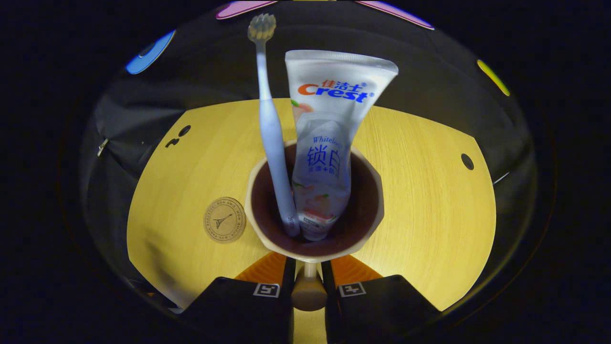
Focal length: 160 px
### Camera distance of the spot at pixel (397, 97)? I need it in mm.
approx. 286 mm

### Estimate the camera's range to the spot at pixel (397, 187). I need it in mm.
approx. 229 mm

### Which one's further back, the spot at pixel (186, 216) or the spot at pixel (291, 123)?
the spot at pixel (291, 123)

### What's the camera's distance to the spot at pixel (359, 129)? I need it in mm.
approx. 302 mm

